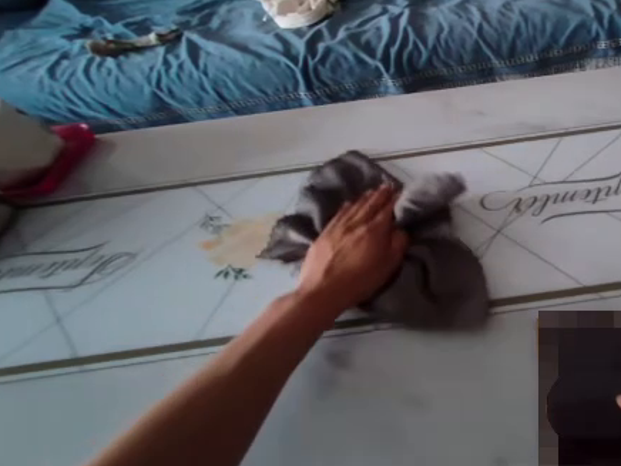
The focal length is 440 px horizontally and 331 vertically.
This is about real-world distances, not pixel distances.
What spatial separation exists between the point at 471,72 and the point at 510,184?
1.809 ft

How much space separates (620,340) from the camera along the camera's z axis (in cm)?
31.9

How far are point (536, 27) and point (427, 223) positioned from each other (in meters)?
0.672

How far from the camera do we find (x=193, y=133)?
776 millimetres

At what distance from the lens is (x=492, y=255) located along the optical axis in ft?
1.397

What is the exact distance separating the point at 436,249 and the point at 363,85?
680 mm

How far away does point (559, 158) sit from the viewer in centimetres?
45.7

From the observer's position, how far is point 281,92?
1.021 meters

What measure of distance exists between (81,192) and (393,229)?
0.488 m

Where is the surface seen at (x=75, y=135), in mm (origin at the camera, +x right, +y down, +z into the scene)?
(-317, -199, 835)

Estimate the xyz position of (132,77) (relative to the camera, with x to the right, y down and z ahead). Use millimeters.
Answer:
(-348, -440, 1115)

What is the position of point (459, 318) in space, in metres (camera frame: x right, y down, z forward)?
(0.124, 0.101, 0.389)

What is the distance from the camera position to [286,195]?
0.603 m

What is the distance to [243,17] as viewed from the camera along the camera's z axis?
1151 millimetres

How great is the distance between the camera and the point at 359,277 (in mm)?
436

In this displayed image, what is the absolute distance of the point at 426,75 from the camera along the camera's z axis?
888mm
